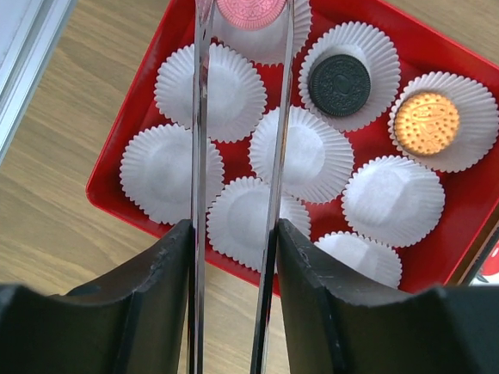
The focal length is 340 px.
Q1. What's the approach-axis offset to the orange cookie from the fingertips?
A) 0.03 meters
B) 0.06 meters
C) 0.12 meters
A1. C)

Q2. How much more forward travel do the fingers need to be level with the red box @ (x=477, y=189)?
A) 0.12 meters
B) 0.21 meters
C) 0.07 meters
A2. C)

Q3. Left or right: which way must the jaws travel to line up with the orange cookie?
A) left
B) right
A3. B)

